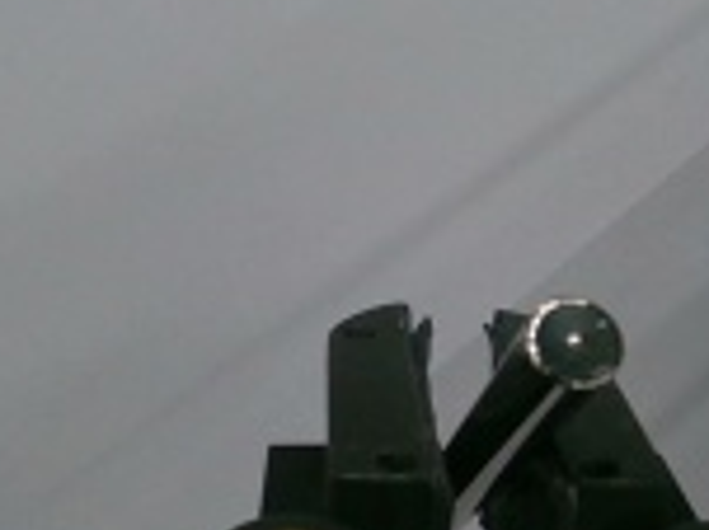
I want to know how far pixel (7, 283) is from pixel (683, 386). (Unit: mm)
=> 152 mm
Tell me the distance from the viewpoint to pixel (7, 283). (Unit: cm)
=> 23.3 cm
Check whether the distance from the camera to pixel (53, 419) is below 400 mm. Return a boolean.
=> true
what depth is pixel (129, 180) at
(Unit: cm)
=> 25.0 cm
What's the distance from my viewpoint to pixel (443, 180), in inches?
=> 9.7 in
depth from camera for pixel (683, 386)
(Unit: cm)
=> 21.4 cm
